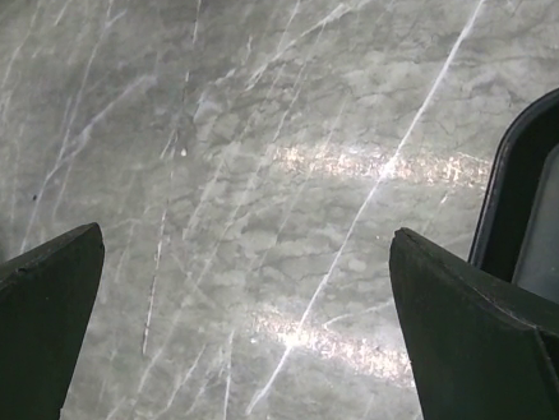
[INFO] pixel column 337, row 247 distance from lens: 28.1 centimetres.
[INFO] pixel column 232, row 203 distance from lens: 32.4 centimetres.
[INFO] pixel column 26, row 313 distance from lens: 10.3 centimetres.
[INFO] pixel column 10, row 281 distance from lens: 9.8 centimetres.
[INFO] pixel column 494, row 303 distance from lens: 9.1 centimetres.
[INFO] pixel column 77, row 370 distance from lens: 40.5 centimetres.
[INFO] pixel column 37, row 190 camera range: 45.7 centimetres.
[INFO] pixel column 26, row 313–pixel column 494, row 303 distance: 9.1 centimetres.
